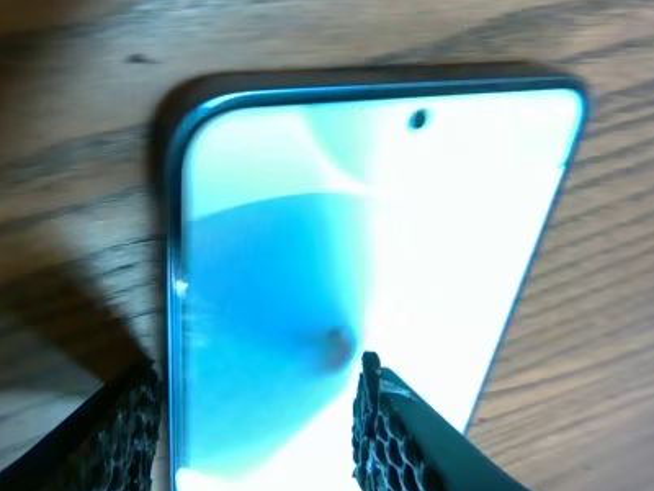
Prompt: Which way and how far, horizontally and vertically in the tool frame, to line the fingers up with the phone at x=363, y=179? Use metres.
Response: Right 0.017 m, up 0.038 m

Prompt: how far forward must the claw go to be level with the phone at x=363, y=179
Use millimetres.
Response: Around 8 mm

